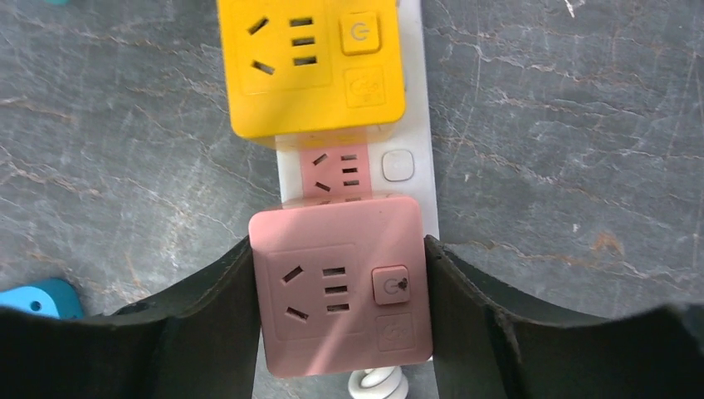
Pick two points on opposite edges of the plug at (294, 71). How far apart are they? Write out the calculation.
Real size: about 5.8 cm
Endpoints: (226, 77), (401, 62)
Size in pixels = sqrt((401 - 226)^2 + (77 - 62)^2) = 176 px
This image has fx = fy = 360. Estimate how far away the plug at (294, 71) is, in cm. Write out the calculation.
Depth = focal length * real size / size in pixels = 360 * 5.8 / 176 = 11.9 cm
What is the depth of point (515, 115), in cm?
20.8
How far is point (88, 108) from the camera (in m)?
0.205
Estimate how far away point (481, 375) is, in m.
0.081
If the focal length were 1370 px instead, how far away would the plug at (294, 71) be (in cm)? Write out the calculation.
Depth = focal length * real size / size in pixels = 1370 * 5.8 / 176 = 45.1 cm
